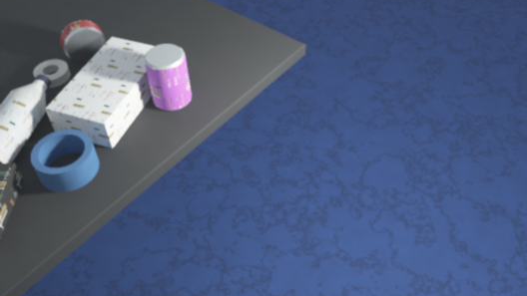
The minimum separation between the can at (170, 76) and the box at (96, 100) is 6 mm.
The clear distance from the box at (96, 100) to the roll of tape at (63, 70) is 66 mm.
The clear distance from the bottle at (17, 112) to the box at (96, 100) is 26 mm.
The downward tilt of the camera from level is 48 degrees.
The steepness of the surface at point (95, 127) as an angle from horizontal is 89 degrees.
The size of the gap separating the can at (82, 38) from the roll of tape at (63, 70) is 12 mm.
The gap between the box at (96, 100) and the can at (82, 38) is 29 mm.
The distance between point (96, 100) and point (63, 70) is 180 mm.
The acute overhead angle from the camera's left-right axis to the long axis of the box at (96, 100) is 70 degrees.
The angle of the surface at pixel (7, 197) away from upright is 0 degrees.
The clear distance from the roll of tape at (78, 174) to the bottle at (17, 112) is 40 mm.
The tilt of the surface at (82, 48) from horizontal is 90 degrees.
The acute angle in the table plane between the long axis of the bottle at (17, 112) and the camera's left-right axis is 79 degrees.
